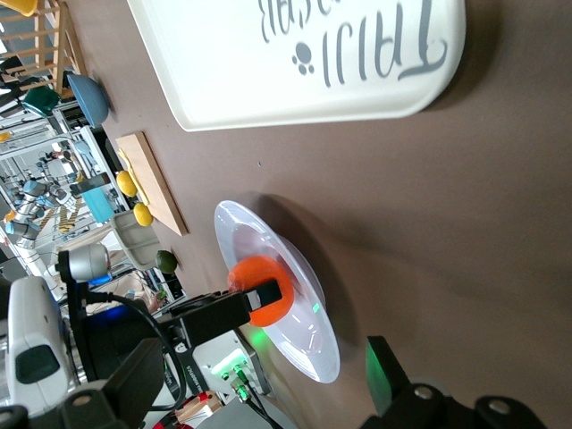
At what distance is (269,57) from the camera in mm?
242

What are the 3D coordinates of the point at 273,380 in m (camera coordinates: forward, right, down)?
(0.748, -0.033, 0.357)

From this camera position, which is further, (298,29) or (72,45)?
(72,45)

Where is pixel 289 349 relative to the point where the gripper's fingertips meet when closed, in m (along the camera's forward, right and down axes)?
(0.254, 0.012, 0.101)

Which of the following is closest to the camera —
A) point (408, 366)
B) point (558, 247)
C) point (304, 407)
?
point (558, 247)

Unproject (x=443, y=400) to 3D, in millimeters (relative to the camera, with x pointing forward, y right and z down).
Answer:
(101, 46, 54)

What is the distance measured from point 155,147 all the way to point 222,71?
1.362ft

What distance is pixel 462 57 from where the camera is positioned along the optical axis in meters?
0.14

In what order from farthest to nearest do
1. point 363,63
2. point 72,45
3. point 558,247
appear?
point 72,45 > point 363,63 > point 558,247

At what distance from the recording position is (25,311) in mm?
260

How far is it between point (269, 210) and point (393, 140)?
19.5 centimetres

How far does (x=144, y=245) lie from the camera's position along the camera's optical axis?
2.11 m

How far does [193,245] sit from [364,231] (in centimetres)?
62.5

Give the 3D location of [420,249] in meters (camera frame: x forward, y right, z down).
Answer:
(0.210, 0.081, 0.021)

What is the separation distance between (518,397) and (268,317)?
22.4 cm

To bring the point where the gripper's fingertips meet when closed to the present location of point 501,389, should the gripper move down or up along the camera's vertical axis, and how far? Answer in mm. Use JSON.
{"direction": "down", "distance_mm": 45}

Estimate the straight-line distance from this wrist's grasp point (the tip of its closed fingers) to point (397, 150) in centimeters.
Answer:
12.2

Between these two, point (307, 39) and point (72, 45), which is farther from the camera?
point (72, 45)

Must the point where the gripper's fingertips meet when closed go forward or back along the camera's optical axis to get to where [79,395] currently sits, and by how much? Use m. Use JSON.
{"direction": "back", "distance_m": 0.060}

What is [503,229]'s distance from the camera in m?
0.16

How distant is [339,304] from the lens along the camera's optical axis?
33.1 centimetres

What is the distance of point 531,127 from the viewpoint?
5.20 inches

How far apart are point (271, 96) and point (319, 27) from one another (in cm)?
7.6

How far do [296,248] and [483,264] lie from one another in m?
0.20

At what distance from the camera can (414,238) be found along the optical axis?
0.21 meters

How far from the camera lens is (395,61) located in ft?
0.54

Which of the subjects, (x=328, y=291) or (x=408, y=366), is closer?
(x=408, y=366)
